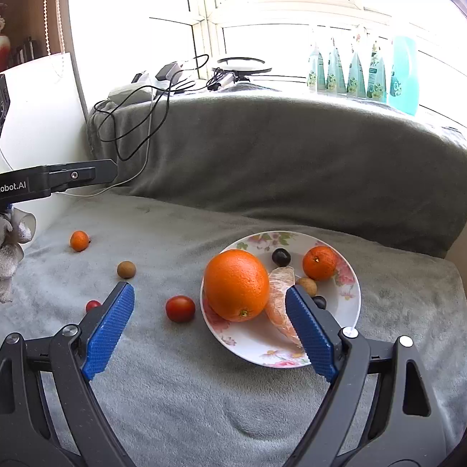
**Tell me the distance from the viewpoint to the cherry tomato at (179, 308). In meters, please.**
0.224 meters

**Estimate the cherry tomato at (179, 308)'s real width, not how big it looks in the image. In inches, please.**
1.3 inches

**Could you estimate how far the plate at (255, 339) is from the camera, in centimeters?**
19.2 centimeters

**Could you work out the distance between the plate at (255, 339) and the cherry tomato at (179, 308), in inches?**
3.4 inches

